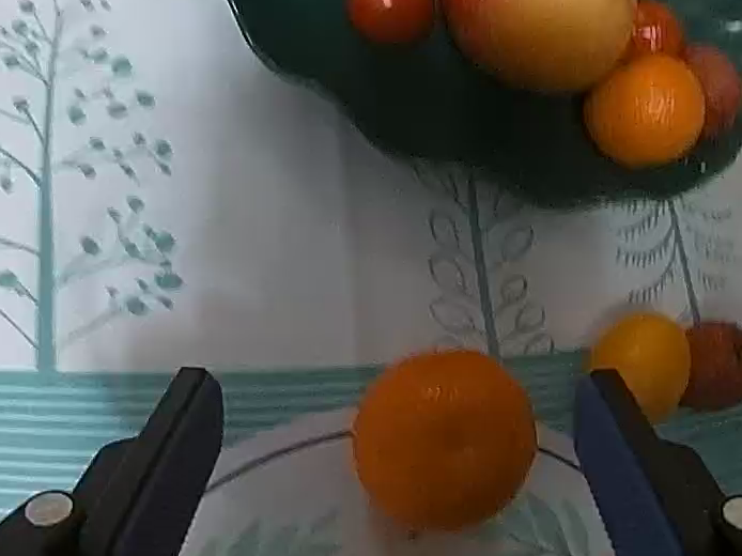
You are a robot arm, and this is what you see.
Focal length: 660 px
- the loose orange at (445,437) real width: 4.5 centimetres
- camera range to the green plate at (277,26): 18.7 centimetres
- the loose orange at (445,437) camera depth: 14.3 centimetres
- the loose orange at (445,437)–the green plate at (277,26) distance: 12.4 centimetres
